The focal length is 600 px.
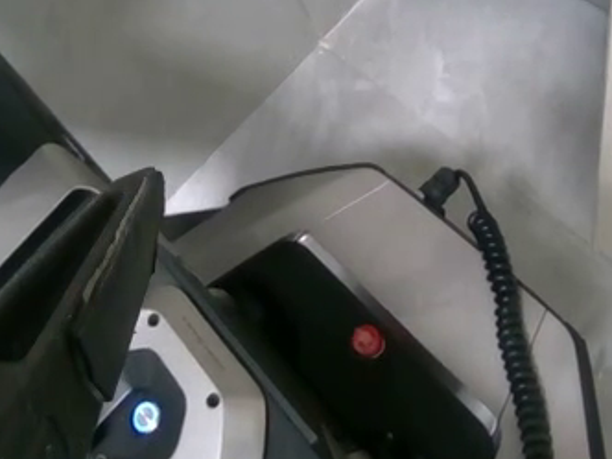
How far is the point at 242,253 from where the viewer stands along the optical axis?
0.655m

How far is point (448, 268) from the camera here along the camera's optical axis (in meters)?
0.604

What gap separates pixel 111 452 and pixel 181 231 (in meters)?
0.308

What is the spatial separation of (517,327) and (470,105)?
363 millimetres

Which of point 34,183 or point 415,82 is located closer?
point 34,183

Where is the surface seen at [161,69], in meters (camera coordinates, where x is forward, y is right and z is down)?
(0.827, -0.195, -0.220)

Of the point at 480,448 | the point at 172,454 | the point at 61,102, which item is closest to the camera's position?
the point at 172,454

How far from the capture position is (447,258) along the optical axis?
60.5 centimetres

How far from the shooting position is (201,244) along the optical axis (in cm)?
67.2

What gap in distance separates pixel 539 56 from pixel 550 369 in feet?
1.419

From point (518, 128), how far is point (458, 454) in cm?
42.3

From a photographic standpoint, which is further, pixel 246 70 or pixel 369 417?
pixel 246 70

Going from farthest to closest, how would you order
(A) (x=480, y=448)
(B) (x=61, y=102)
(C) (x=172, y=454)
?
1. (B) (x=61, y=102)
2. (A) (x=480, y=448)
3. (C) (x=172, y=454)

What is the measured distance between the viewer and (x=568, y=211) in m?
0.709

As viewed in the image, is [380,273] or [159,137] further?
[159,137]

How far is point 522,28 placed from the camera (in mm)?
795

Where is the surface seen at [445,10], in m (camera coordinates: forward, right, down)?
(0.863, 0.209, -0.327)

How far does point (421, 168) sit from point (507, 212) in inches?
5.61

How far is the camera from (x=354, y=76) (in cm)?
92.3

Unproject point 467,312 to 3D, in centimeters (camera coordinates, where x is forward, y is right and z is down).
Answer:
(59.2, 16.2, 8.3)

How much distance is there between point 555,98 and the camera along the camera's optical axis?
2.460 feet

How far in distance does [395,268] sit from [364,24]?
18.72 inches

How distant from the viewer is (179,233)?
0.687 metres
